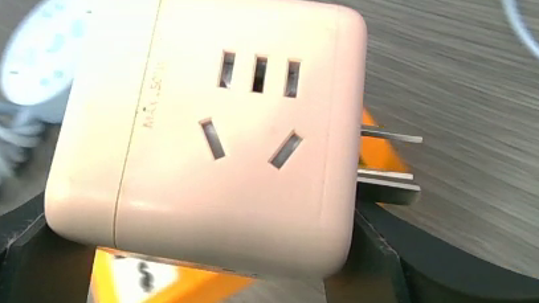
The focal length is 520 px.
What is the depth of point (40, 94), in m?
0.347
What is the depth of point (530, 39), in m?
0.224
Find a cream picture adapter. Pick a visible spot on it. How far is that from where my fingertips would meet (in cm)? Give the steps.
Where the fingertips would meet: at (206, 187), depth: about 14.9 cm
Cream picture adapter: at (207, 151), depth: about 9.5 cm
Ahead = object depth - fingertip depth = 9.5 - 14.9 = -5.4 cm
Right of the fingertips: about 0.1 cm
Down from the fingertips: about -1.3 cm
Distance = sqrt(ahead^2 + right^2 + down^2) = sqrt((-5.4)^2 + 0.1^2 + (-1.3)^2) = 5.6 cm
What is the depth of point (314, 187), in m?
0.093
